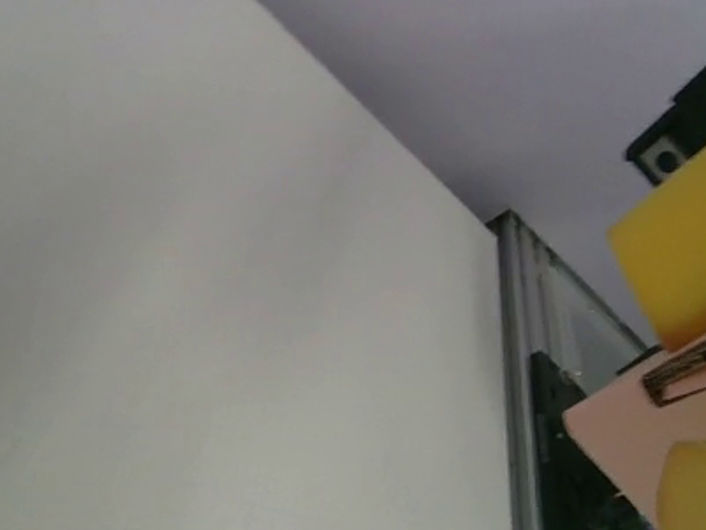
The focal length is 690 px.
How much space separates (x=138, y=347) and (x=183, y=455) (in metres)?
0.052

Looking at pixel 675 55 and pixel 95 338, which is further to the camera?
pixel 675 55

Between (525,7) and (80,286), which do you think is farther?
(525,7)

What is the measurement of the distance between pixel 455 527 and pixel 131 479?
0.218 m

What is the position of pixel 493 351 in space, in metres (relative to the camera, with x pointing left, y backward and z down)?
(-0.117, -0.599, 0.072)

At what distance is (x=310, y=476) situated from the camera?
0.351 meters

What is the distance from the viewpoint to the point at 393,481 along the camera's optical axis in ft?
1.308

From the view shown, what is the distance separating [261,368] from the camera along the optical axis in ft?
1.203

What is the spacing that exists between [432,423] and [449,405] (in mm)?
33

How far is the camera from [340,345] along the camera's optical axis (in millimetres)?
433

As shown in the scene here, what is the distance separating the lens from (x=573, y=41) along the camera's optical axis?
63.9 centimetres

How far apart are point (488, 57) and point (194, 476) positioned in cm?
50.7

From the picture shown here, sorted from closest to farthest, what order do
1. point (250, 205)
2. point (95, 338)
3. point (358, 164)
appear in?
point (95, 338) < point (250, 205) < point (358, 164)

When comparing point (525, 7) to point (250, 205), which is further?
point (525, 7)

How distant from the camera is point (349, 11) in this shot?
0.662 metres

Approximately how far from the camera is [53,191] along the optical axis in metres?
0.322

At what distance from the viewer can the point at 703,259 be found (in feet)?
0.413

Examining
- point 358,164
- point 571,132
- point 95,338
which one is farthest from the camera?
point 571,132

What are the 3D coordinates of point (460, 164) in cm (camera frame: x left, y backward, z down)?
(-11.1, -72.8, -10.5)

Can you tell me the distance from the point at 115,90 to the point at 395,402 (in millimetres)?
260

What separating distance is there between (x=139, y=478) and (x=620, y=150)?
0.573 metres

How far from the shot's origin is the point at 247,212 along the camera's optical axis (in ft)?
1.437

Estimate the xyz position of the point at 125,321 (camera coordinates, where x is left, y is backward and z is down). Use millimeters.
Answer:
(105, -313, 26)
